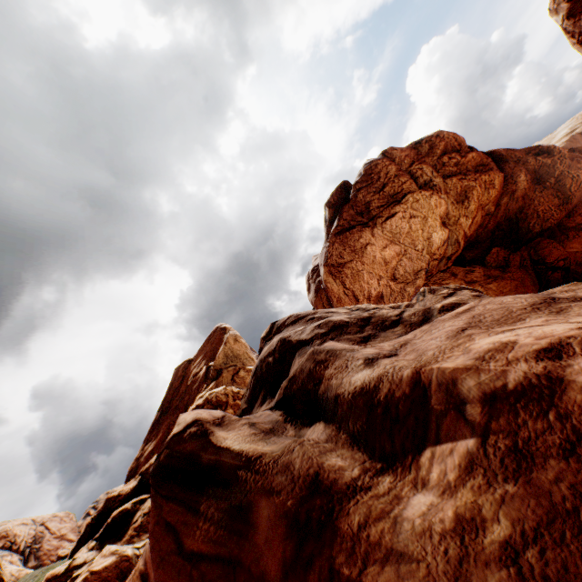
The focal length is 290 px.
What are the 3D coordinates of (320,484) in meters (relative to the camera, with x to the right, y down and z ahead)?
(0.45, 2.94, 4.43)

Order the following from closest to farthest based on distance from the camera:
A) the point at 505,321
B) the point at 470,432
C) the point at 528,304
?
1. the point at 470,432
2. the point at 505,321
3. the point at 528,304

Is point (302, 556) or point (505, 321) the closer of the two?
point (302, 556)

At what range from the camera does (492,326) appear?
529 centimetres

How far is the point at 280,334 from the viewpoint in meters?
11.5

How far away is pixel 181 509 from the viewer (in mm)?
5500

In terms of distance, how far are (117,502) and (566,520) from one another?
21.2 meters

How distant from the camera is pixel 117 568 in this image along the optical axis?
462 inches

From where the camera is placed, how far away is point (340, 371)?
20.5ft

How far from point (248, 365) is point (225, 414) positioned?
54.7 feet

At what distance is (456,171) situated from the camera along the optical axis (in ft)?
92.5

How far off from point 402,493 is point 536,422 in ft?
5.93

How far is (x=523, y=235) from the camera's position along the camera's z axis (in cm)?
3091

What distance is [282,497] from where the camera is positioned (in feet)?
14.9

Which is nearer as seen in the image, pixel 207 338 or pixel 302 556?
pixel 302 556

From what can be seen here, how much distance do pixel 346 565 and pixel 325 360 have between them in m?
3.83

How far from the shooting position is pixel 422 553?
309 centimetres

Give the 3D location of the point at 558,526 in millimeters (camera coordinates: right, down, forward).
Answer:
(2322, 2038, 2523)

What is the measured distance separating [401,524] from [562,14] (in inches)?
1974

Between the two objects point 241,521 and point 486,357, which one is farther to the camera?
point 241,521

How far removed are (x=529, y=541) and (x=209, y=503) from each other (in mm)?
4818

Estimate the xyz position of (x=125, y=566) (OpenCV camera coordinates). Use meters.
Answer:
(-6.74, 11.27, 11.88)

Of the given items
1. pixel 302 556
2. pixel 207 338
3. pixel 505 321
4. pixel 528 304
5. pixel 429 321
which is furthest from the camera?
pixel 207 338
